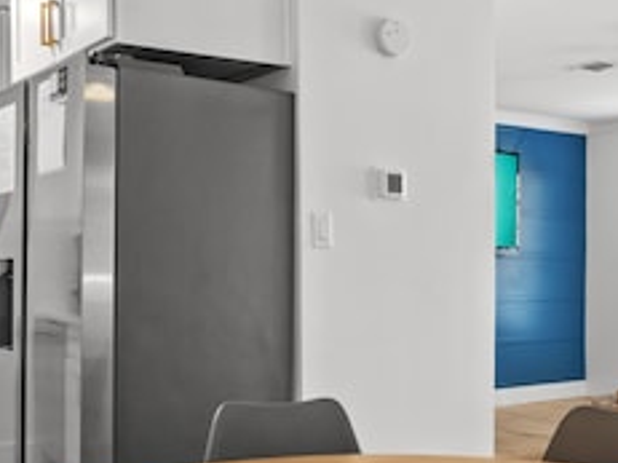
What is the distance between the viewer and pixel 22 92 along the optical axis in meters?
3.64

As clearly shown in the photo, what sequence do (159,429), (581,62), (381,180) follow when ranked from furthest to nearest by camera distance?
1. (581,62)
2. (381,180)
3. (159,429)

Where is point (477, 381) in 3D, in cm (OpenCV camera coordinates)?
(66, 59, 379)

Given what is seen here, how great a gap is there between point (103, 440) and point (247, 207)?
0.87 meters

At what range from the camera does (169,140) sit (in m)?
3.08

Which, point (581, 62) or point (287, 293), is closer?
point (287, 293)

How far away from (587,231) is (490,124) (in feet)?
17.3

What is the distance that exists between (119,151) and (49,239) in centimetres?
56

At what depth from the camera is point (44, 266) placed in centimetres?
339

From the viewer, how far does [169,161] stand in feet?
10.1

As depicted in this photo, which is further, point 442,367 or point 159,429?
point 442,367

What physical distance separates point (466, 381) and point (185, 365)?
123 cm

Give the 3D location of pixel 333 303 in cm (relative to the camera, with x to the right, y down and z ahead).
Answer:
(9, 26, 342)

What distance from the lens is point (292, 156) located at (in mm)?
3355

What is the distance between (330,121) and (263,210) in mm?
431

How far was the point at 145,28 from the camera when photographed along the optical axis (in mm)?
3187

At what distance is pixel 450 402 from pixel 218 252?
3.81 feet

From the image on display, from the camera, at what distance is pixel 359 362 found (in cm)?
348

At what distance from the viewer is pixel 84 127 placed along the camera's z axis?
3118 millimetres

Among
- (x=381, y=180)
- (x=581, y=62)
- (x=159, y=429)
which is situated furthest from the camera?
(x=581, y=62)

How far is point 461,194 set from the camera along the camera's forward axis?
3.81 meters

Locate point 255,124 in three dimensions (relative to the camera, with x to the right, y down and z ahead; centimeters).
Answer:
(-17, -35, 327)
